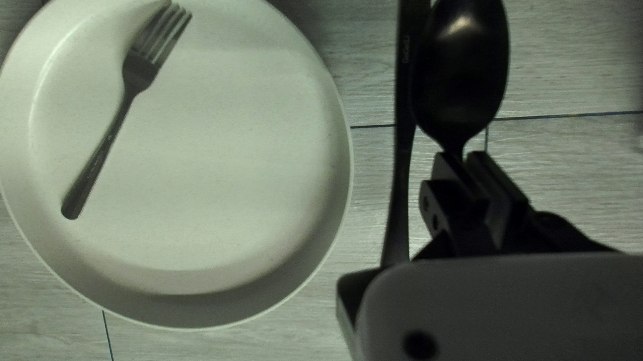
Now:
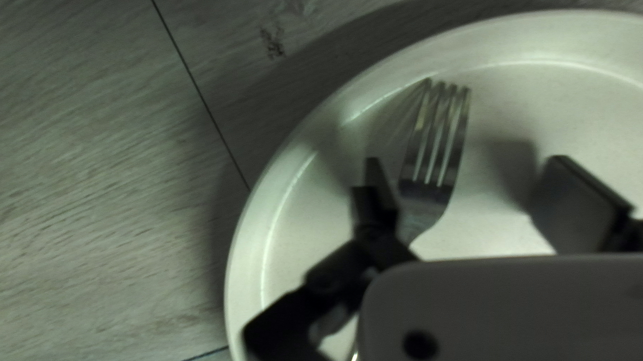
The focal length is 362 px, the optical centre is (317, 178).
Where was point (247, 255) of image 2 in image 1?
[23, 66]
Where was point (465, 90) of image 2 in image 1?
[190, 16]
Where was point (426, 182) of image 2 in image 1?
[144, 58]
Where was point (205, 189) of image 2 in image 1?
[18, 22]
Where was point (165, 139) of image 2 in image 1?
out of view
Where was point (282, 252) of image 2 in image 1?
[55, 82]
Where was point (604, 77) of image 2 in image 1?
[266, 37]
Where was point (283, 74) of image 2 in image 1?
out of view
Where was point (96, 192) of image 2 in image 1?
out of view
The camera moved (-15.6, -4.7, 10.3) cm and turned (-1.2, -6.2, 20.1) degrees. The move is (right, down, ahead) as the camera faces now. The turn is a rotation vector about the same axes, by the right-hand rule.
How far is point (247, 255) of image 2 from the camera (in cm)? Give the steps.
Match in image 1: (23, 66)
Lens distortion: small
Corrected for the turn = (23, 66) rotated by (1.2, 6.2, -20.1) degrees = (62, 161)
Disparity in x = 62 - 247 = -185 px
Pixels from centre = 62 - 317 = -255 px
Depth = (focal length * move right - pixels from centre * move ahead) / disparity = (362 * (-15.6) - (-255) * 10.3) / (-185) = (-5647.2 - (-2626.5)) / (-185) = -3020.7 / (-185) = 16.3 cm
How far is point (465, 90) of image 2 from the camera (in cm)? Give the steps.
Match in image 1: (190, 16)
Lens distortion: small
Corrected for the turn = (190, 16) rotated by (1.2, 6.2, -20.1) degrees = (184, 59)
Disparity in x = 184 - 465 = -281 px
Pixels from centre = 184 - 317 = -133 px
Depth = (focal length * move right - pixels from centre * move ahead) / disparity = (362 * (-15.6) - (-133) * 10.3) / (-281) = (-5647.2 - (-1369.9)) / (-281) = -4277.3 / (-281) = 15.2 cm
